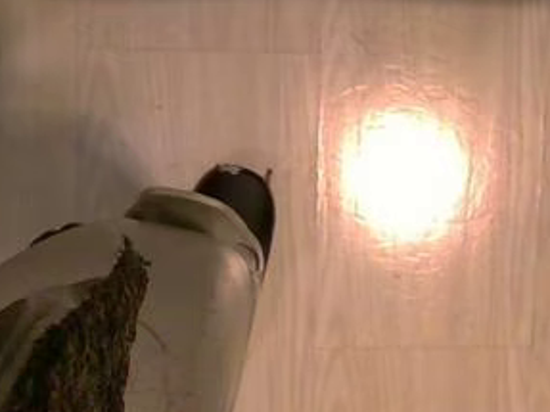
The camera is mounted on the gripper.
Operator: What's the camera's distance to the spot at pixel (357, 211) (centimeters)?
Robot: 64.0 cm
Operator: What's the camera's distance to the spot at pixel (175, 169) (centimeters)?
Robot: 63.0 cm
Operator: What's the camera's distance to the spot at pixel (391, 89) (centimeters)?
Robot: 62.7 cm
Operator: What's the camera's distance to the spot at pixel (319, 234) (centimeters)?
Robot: 64.1 cm
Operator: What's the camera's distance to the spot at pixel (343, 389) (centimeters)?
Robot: 65.8 cm
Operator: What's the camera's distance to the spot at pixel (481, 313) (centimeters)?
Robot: 65.3 cm
